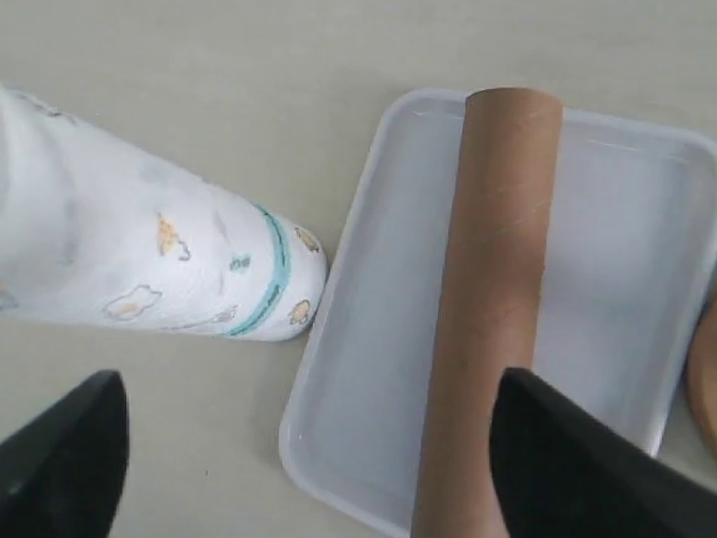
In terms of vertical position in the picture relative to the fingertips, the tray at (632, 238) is further up.
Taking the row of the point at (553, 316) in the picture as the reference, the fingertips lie below it.
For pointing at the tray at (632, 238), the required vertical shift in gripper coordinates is down.
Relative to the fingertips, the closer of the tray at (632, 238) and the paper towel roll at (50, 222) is the paper towel roll.
